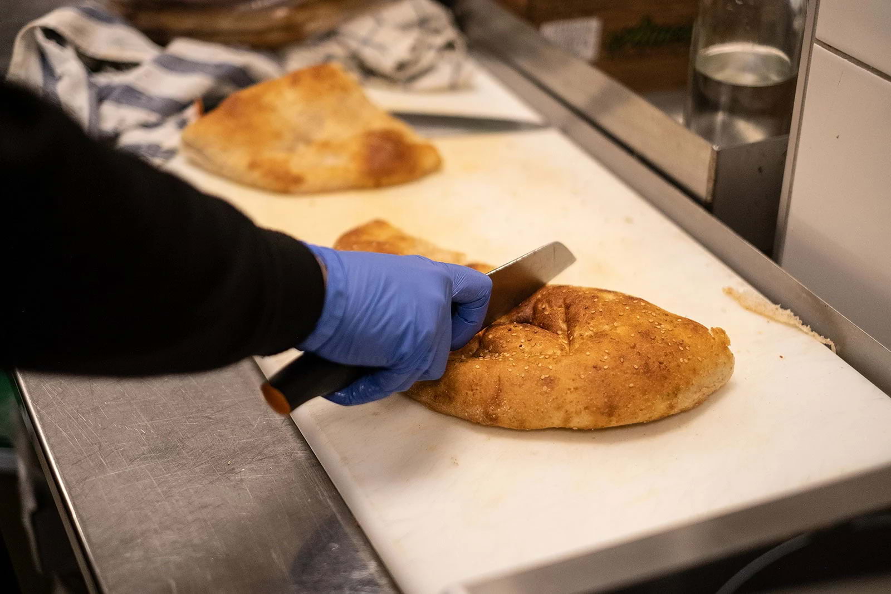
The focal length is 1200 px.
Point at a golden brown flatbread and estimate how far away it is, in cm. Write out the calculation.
Location: (570, 357)
Edge pixels: (335, 245), (725, 381)
Size in pixels = √((725 - 335)² + (381 - 245)²) = 413 px
True size ≈ 29.7 cm
Depth = focal length × true size / size in pixels = 1200 × 29.7 / 413 = 86.3 cm
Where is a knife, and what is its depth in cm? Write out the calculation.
Location: (341, 375)
Edge pixels: (268, 402), (570, 255)
Size in pixels = √((570 - 268)² + (402 - 255)²) = 336 px
True size ≈ 23.1 cm
Depth = focal length × true size / size in pixels = 1200 × 23.1 / 336 = 82.5 cm
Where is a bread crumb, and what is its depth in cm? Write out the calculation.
Location: (774, 313)
Edge pixels: (724, 286), (837, 351)
Size in pixels = √((837 - 724)² + (351 - 286)²) = 130 px
True size ≈ 10.4 cm
Depth = focal length × true size / size in pixels = 1200 × 10.4 / 130 = 96.0 cm
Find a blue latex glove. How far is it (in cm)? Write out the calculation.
Location: (395, 318)
Edge pixels: (298, 347), (491, 291)
Size in pixels = √((491 - 298)² + (347 - 291)²) = 201 px
True size ≈ 13.7 cm
Depth = focal length × true size / size in pixels = 1200 × 13.7 / 201 = 81.8 cm
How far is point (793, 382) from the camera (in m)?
0.90
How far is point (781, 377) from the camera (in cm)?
90.1
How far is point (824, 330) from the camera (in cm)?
93.2
